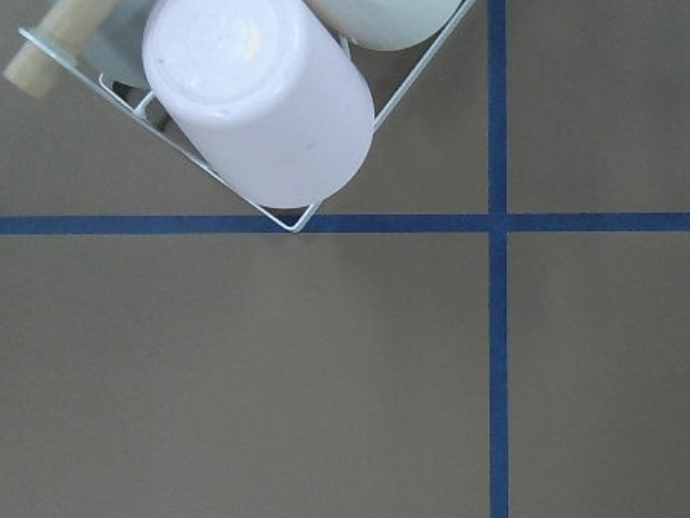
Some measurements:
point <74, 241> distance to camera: 41.3 centimeters.
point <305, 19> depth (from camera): 24.5 centimeters.
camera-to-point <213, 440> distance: 39.9 centimeters.
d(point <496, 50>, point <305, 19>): 18.3 centimeters.
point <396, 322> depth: 39.3 centimeters.
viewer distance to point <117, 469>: 40.3 centimeters.
